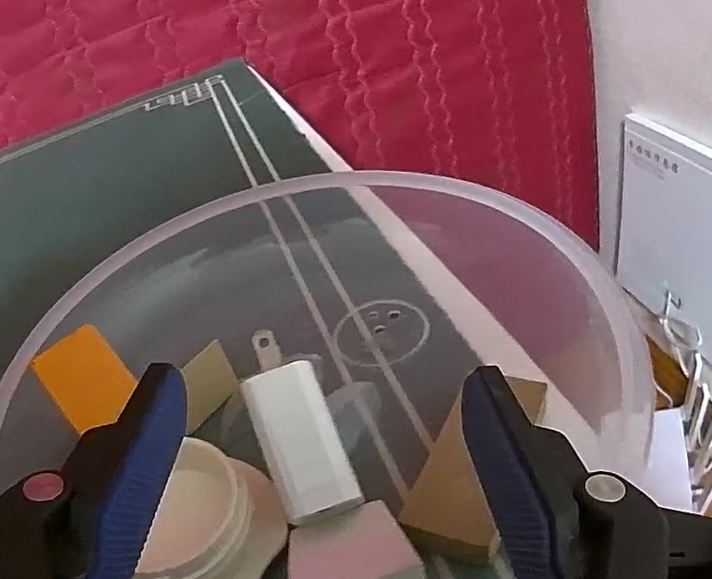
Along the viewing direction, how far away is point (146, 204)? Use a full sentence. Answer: Along the camera's viewing axis, point (146, 204) is 35.9 cm out.
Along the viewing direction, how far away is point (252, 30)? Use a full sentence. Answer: Along the camera's viewing axis, point (252, 30) is 58.6 cm out.
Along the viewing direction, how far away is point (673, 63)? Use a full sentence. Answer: Along the camera's viewing axis, point (673, 63) is 63.7 cm out.
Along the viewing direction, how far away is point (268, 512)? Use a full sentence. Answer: Along the camera's viewing axis, point (268, 512) is 15.9 cm out.
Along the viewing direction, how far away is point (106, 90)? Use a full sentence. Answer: Along the camera's viewing axis, point (106, 90) is 56.6 cm out.
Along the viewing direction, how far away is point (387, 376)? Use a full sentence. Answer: Along the camera's viewing axis, point (387, 376) is 20.9 cm out.
